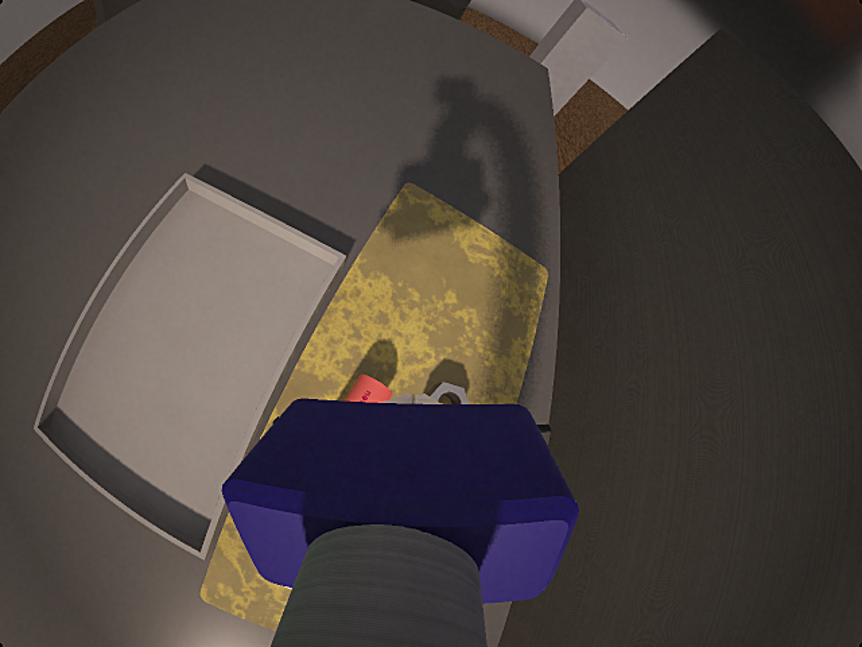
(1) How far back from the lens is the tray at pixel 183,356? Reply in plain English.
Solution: 9.4 in from the camera.
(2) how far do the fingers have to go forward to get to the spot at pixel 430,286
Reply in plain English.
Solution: 7.8 in ahead.
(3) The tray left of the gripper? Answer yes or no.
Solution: yes
